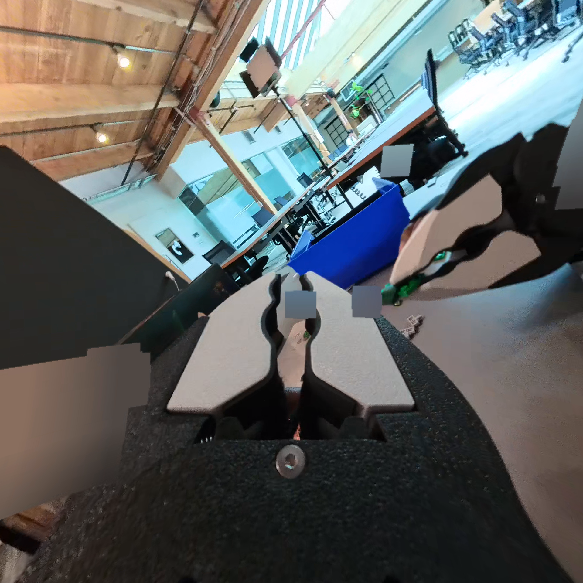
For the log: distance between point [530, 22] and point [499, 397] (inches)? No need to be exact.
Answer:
247 inches
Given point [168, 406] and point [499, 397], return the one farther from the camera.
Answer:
Point [499, 397]
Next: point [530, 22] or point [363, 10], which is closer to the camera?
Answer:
Point [530, 22]
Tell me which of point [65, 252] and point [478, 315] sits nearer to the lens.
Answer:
Point [478, 315]
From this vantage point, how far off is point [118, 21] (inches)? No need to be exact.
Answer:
106 inches
